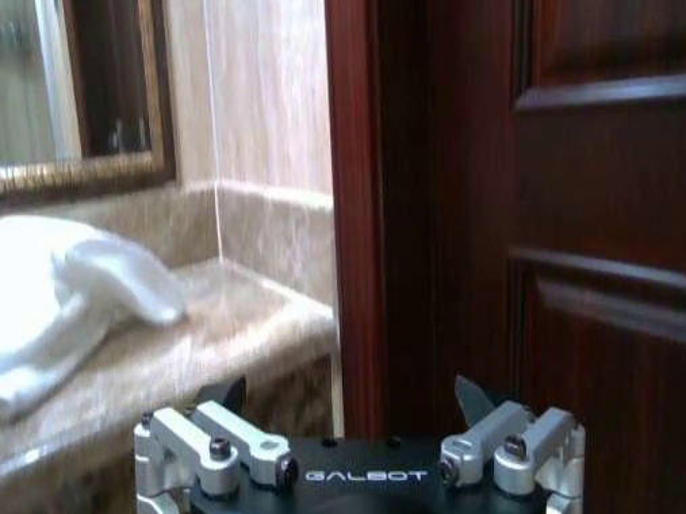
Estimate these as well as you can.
> depth check: the towel at (12, 306) beyond pixel (512, 421)? Not visible? Then just say "absent".
Yes
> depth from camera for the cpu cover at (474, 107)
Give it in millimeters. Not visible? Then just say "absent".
absent
